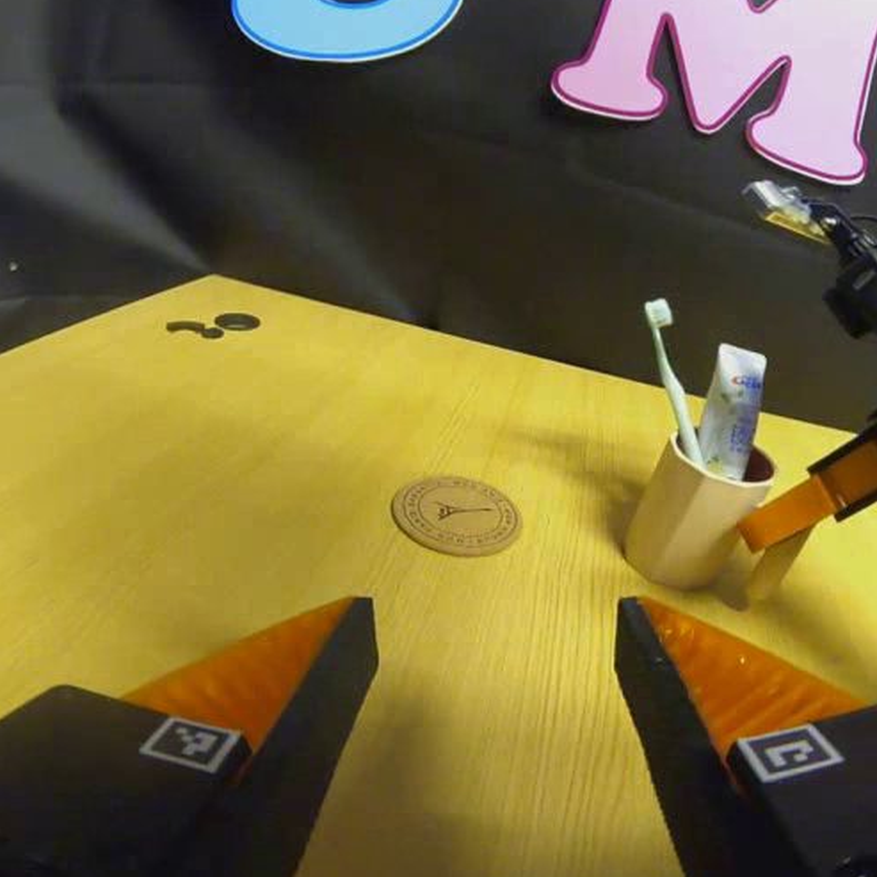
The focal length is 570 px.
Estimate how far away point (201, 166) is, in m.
0.62
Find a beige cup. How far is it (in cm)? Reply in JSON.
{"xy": [689, 525], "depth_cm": 32.9}
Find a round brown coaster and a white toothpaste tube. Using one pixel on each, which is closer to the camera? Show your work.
Round brown coaster: pixel (456, 514), depth ~ 38.3 cm
White toothpaste tube: pixel (737, 411), depth ~ 34.0 cm
Compare the depths: 34.0 < 38.3
Closer: white toothpaste tube
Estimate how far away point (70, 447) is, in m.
0.33
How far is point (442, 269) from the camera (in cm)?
67.8
